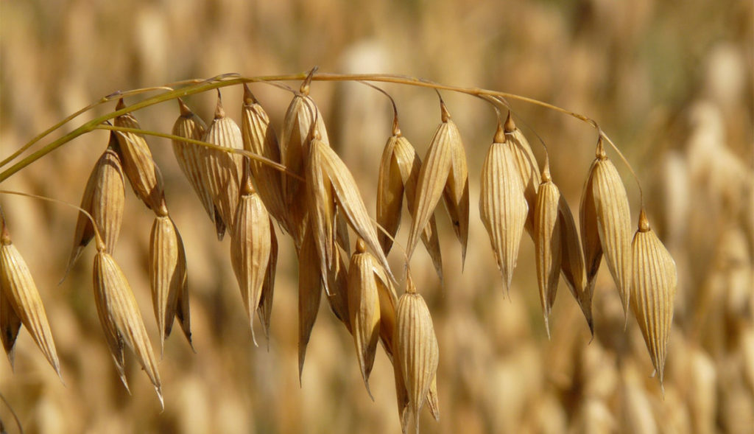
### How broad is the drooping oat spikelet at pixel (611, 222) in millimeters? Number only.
6

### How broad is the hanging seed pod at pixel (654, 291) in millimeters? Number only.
6

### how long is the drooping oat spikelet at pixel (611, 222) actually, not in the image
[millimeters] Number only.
24

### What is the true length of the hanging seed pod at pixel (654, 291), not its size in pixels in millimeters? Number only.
23

